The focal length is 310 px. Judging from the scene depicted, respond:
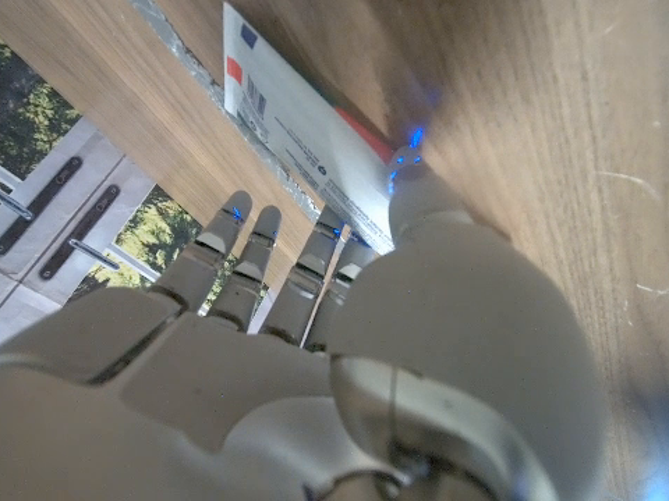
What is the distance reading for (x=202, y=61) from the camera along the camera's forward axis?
0.166 meters

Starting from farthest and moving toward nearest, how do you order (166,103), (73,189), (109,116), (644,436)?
(73,189)
(109,116)
(644,436)
(166,103)

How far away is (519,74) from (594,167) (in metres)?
0.040

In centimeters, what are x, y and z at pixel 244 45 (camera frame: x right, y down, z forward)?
(-4.1, -8.5, 14.0)

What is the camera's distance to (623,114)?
101mm

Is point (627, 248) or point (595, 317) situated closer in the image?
point (627, 248)

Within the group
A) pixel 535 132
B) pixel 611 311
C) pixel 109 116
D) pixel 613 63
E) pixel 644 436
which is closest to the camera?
pixel 613 63

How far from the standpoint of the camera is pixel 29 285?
0.300 m

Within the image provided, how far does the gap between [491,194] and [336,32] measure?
0.088 metres

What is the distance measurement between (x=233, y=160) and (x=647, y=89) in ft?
0.697

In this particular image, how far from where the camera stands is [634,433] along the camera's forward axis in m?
0.253

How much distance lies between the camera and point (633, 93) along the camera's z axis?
0.096 m

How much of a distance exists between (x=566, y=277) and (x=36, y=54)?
0.436 meters

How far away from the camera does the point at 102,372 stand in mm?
53

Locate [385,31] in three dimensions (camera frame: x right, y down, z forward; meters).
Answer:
(0.016, -0.068, 0.111)

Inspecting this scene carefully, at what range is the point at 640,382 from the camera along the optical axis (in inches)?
7.78

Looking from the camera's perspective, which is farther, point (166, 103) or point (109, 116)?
point (109, 116)

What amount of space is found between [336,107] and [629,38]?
92 millimetres

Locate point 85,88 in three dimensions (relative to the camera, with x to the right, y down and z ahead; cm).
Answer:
(-22.9, -13.8, 26.5)

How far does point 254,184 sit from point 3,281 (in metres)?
0.294

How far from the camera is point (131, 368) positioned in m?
0.055

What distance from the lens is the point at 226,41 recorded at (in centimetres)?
14.4

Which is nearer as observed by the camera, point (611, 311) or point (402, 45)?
point (402, 45)
